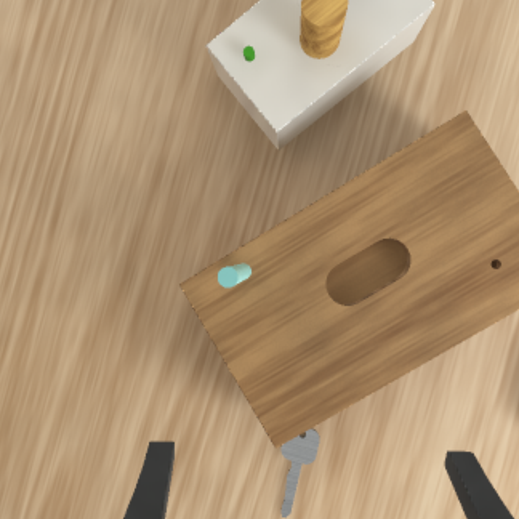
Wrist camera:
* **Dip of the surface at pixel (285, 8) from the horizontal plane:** 0 deg
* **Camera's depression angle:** 87 deg
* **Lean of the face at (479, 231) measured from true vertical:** 90 deg
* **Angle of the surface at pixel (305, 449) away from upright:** 90 deg
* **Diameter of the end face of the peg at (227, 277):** 8 millimetres
